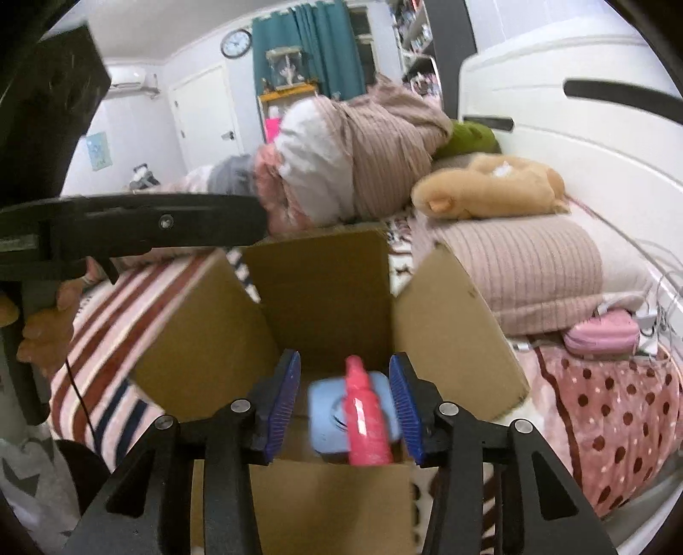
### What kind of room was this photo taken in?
It was taken in a bedroom, with a bed and bedding in view.

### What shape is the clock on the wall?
Round

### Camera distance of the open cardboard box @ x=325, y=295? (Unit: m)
It's 0.246 m away.

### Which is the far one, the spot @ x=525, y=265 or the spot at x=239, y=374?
The spot @ x=525, y=265 is the farther one.

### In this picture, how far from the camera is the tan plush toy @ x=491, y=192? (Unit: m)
Looks like 0.382 m.

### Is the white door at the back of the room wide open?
No, the white door is closed.

